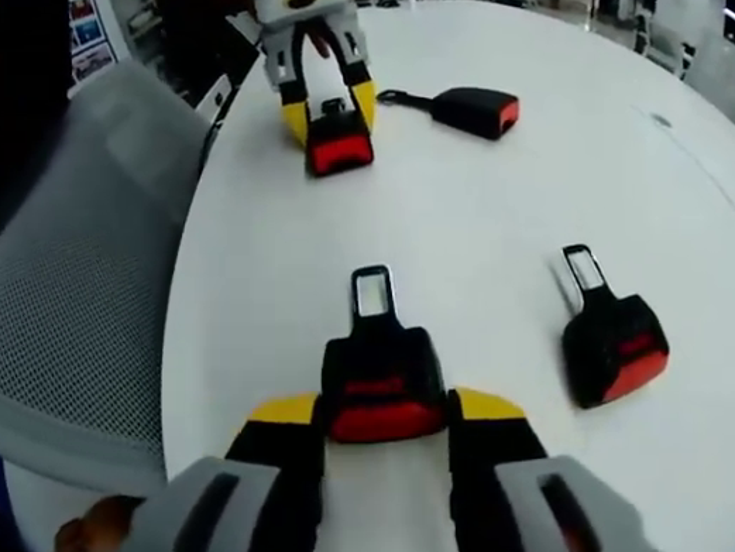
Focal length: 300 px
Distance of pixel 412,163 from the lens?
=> about 21.7 cm
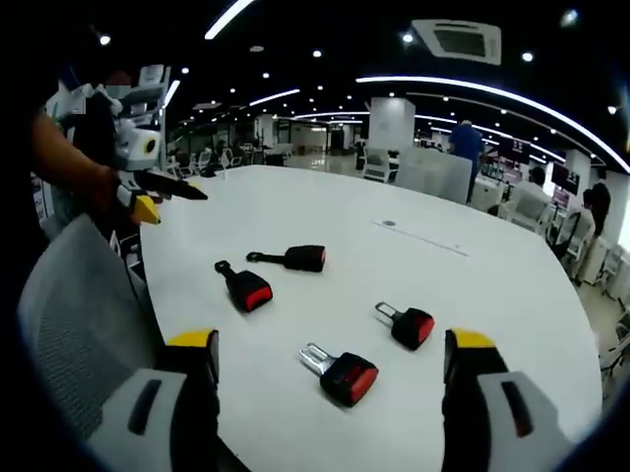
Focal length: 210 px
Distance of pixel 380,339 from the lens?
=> about 24.1 cm
